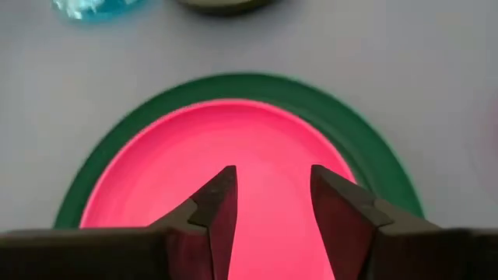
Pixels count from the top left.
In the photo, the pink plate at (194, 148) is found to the left of the gripper.
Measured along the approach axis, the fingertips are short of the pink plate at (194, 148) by ten centimetres.
